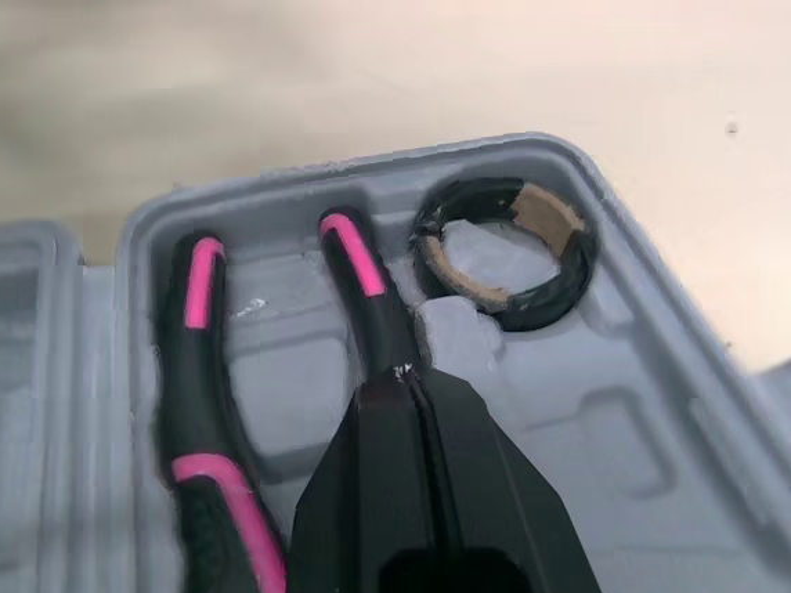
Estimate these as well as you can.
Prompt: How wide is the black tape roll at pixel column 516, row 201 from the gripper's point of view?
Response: 4.5 cm.

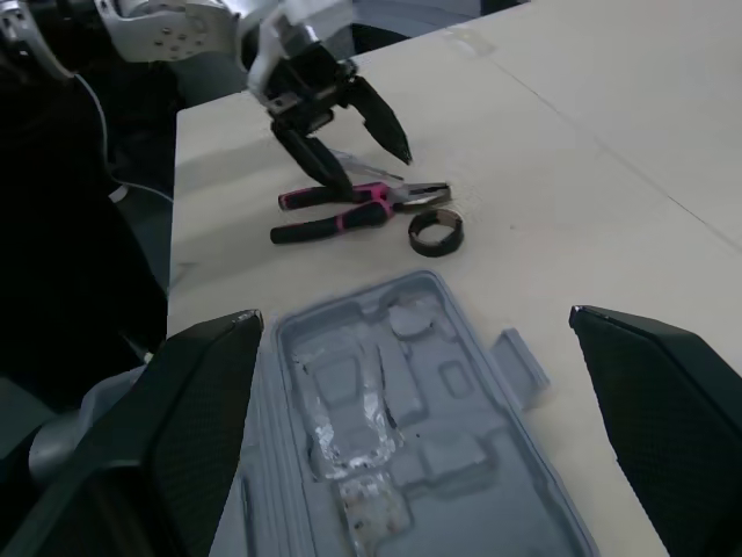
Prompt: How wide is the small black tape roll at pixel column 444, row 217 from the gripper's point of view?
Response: 4.1 cm.

